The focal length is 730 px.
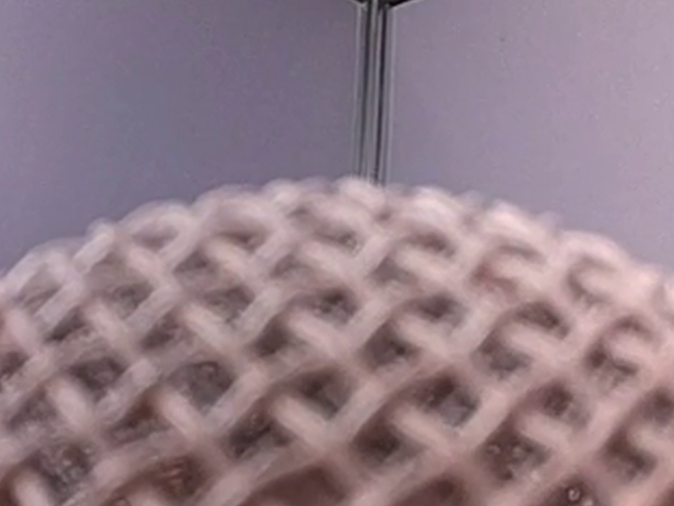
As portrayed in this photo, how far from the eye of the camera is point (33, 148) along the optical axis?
61.5cm

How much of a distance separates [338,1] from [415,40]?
0.361 feet

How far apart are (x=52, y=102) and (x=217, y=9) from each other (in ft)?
0.734

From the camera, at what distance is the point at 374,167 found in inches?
35.51

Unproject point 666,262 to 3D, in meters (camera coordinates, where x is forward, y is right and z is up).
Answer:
(0.632, 0.304, -0.007)

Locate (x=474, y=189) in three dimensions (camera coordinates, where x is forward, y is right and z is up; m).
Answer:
(0.801, 0.151, 0.071)

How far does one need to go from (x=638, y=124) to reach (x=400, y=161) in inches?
12.00

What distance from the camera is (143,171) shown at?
2.282ft

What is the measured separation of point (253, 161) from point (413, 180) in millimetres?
195

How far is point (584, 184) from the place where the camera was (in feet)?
2.309

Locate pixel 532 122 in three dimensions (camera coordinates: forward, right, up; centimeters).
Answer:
(75.6, 20.8, 14.0)

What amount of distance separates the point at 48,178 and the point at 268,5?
34.0 centimetres

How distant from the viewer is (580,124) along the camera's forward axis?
0.713 meters

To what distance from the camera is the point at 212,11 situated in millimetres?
759

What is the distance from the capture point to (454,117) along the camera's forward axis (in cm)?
83.2

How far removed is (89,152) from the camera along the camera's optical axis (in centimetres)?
65.5

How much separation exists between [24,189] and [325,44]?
0.422 meters

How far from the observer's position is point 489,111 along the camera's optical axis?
0.798 m
